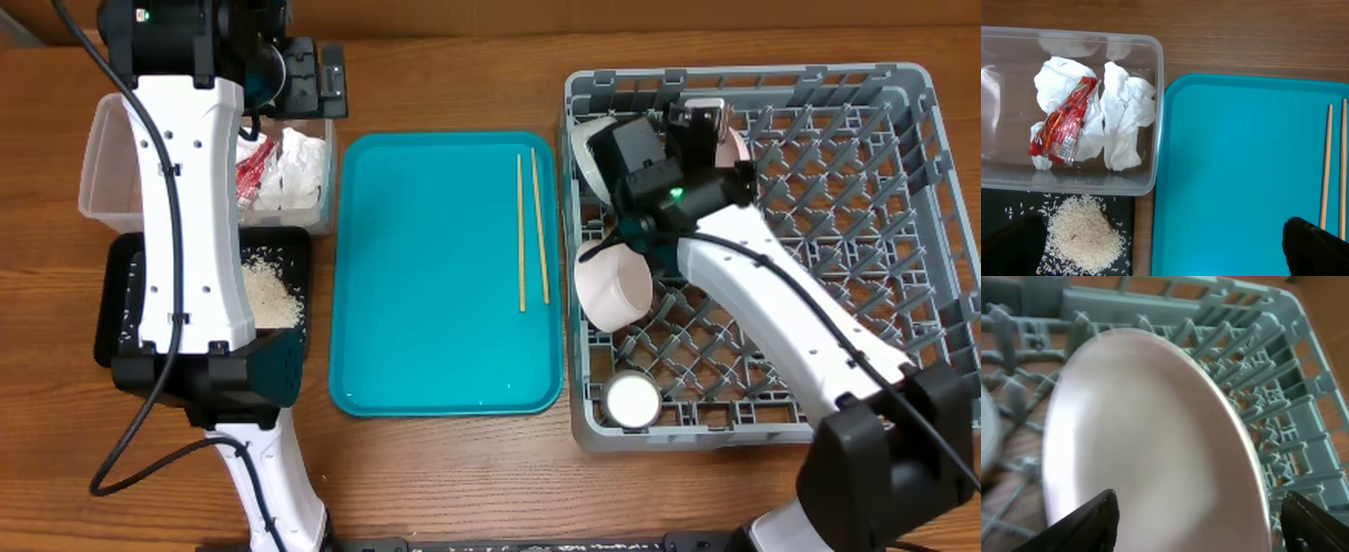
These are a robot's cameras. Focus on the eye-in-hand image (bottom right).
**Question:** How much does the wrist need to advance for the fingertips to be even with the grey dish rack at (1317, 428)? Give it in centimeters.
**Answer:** 25.3 centimeters

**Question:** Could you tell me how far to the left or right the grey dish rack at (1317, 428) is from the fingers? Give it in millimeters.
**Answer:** 172 millimeters to the right

